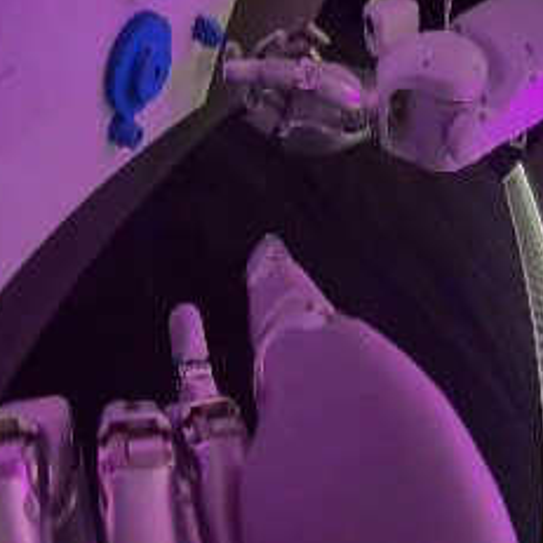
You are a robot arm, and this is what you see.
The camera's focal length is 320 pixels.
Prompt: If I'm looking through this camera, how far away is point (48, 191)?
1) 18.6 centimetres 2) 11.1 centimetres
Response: 1

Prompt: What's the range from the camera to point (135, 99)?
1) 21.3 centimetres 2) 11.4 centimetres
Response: 1

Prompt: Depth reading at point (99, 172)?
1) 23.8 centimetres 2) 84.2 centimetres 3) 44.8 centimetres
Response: 1

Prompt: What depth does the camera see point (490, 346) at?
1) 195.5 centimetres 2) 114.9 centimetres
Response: 2

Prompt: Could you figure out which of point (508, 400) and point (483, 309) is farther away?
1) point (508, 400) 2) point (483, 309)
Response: 2

